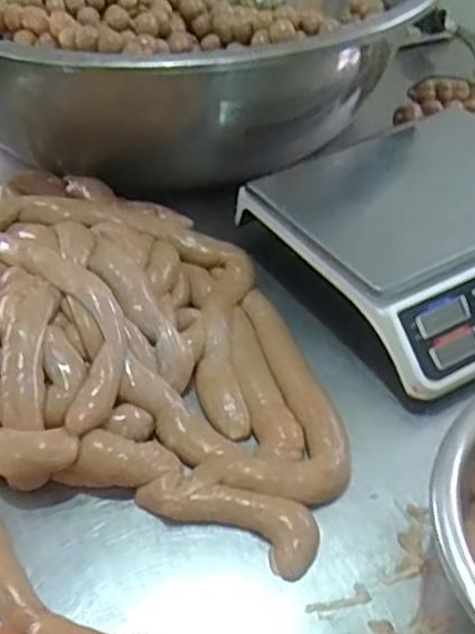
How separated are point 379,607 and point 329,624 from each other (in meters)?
0.044

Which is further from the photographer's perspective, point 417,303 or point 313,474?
point 417,303

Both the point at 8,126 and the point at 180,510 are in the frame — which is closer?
the point at 180,510

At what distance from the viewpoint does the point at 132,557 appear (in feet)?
1.827

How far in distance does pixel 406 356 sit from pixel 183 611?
12.38 inches

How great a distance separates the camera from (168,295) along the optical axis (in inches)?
29.09

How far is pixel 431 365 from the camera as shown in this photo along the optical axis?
66.3 cm

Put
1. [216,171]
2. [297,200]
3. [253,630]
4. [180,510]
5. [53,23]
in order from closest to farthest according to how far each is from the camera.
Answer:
[253,630]
[180,510]
[297,200]
[216,171]
[53,23]

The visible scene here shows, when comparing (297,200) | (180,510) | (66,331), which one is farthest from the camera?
(297,200)

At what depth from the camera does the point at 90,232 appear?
745mm

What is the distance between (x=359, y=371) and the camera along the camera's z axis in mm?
730

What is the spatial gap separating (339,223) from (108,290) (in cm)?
29.9

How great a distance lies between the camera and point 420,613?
529mm

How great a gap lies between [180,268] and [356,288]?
207 mm

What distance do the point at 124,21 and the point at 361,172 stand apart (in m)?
0.457

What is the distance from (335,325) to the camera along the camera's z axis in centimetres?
94.3

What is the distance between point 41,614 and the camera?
1.664 feet

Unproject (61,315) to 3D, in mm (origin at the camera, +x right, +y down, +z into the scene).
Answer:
(-170, 0, 655)

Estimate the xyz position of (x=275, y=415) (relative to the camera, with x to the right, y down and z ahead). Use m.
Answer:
(0.036, 0.095, 0.644)

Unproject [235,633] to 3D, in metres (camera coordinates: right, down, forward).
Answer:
(-0.001, 0.250, 0.518)

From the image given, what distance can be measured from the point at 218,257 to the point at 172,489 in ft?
0.992

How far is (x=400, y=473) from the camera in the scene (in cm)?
62.6
